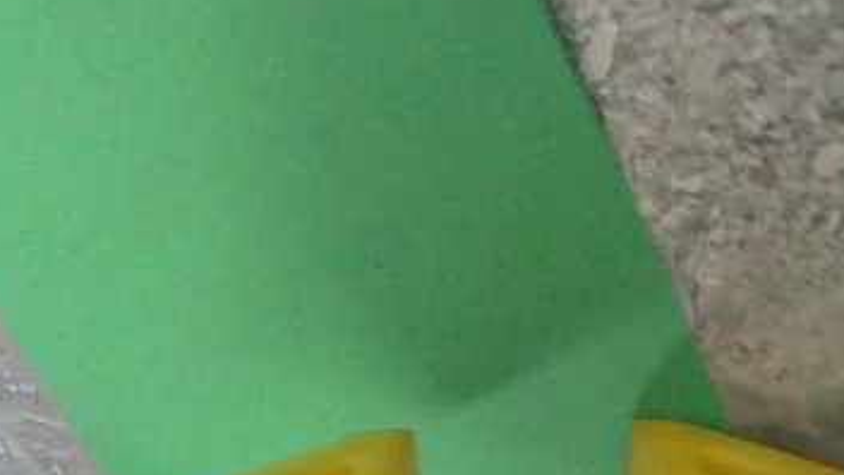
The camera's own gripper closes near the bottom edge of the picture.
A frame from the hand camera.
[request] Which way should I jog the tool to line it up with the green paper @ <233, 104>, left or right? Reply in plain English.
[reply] Compared with the jaws, the green paper @ <233, 104> is off to the left.
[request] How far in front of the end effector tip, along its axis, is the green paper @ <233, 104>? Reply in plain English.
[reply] Looking down the gripper's axis, the fingertips are behind the green paper @ <233, 104> by 0.019 m.
